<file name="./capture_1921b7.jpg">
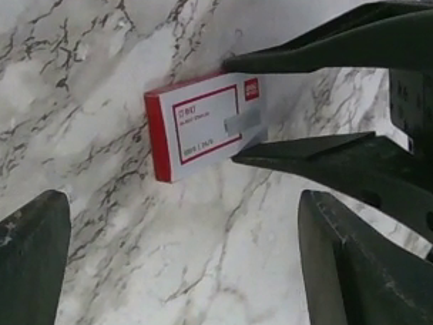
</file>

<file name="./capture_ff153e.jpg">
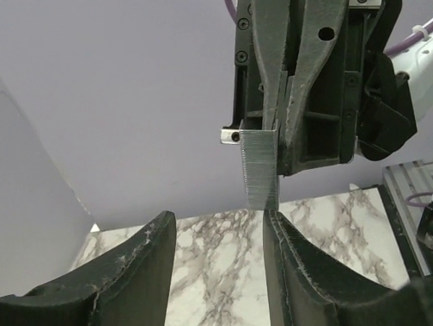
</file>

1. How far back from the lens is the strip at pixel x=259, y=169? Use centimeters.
13.7 centimeters
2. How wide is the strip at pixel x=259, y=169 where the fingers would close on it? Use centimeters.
1.2 centimeters
